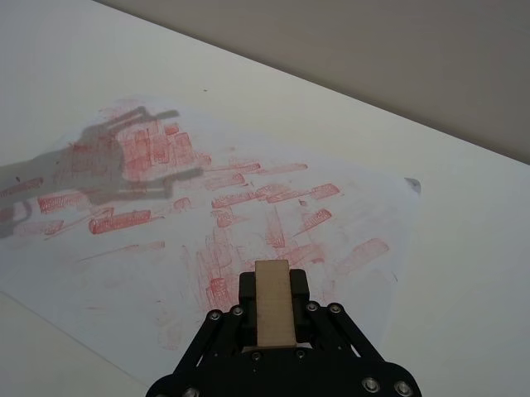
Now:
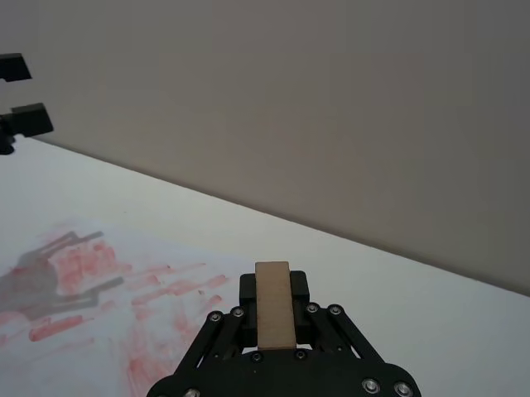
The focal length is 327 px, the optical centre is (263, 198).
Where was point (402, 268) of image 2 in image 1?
out of view
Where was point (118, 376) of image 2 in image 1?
[195, 296]
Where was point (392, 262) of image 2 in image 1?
out of view
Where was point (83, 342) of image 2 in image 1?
[151, 245]
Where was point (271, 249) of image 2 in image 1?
[396, 158]
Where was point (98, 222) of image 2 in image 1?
[170, 101]
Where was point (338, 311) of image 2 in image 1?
on the gripper
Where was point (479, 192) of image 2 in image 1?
out of view
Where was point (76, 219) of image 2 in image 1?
[145, 95]
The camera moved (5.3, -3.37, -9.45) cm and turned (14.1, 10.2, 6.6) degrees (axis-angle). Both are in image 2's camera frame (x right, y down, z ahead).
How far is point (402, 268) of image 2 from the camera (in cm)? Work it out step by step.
Same point in image 1: out of view, so can't triangulate
Depth by eye ≈ 36.9 cm
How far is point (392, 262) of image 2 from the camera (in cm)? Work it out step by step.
Same point in image 1: out of view, so can't triangulate
Depth by eye ≈ 37.6 cm
